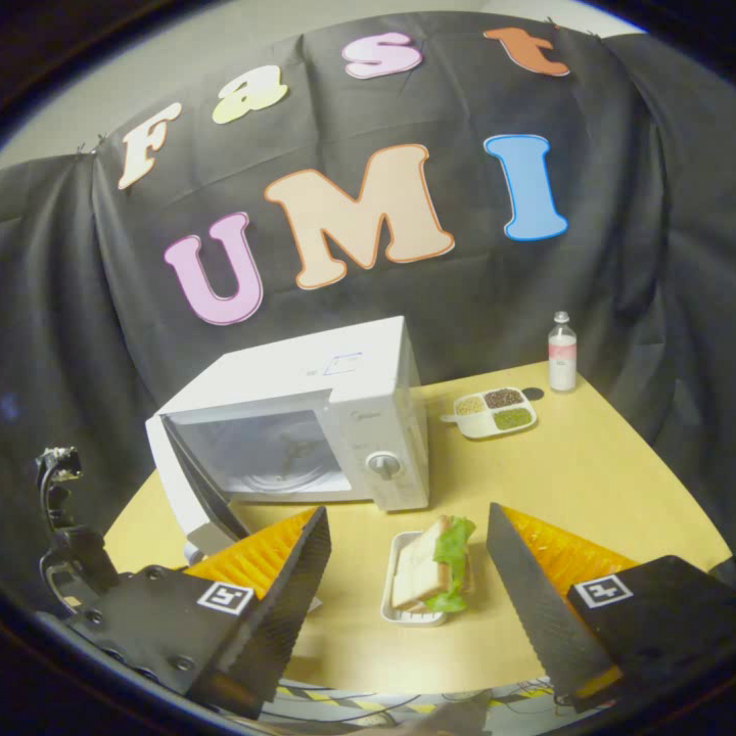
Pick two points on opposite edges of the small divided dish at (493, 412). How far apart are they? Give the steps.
Physical size ≈ 18.0 cm
Edges: (447, 422), (531, 405)
Apparent size = √((531 - 447)² + (422 - 405)²) = 86 px
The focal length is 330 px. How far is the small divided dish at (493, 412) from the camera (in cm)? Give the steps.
Distance from the camera = focal length · physical size / apparent size = 330 · 18.0 / 86 = 69.1 cm
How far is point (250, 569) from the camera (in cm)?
8.4
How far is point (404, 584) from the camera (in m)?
0.31
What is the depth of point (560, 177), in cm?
53.5
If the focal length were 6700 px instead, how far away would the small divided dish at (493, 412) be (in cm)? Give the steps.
Distance from the camera = focal length · physical size / apparent size = 6700 · 18.0 / 86 = 1402.3 cm
